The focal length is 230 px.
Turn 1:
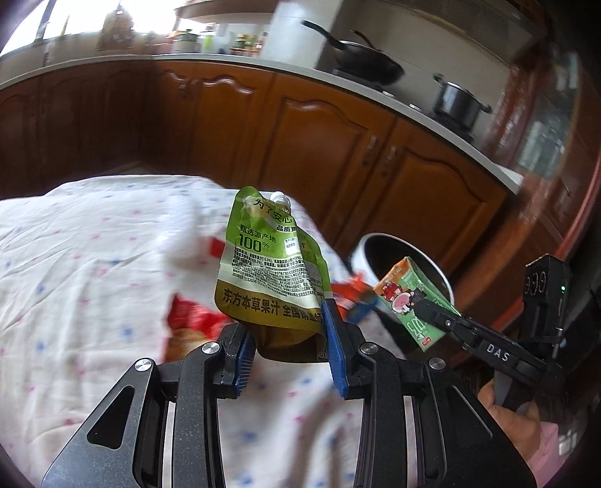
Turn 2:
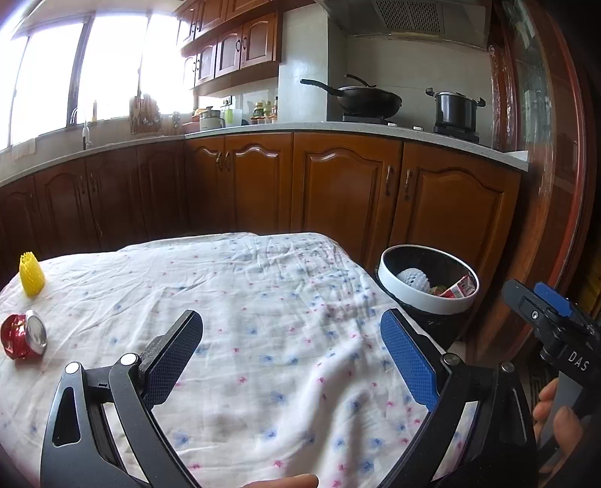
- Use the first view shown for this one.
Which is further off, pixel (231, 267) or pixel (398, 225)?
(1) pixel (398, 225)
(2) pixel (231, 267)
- 1
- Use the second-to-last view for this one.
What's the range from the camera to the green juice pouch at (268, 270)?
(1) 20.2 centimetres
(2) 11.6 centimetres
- 2
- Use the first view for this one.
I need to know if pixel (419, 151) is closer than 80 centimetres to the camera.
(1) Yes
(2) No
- 1
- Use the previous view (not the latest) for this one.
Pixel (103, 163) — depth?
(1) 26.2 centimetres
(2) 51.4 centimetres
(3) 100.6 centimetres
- 3
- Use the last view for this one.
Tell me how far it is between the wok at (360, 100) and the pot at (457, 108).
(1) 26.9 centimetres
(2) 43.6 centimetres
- 2
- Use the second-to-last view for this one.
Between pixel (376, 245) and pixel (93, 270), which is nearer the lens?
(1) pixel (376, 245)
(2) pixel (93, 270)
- 2
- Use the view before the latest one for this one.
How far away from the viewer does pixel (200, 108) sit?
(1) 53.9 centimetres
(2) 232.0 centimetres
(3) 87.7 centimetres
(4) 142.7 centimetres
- 3
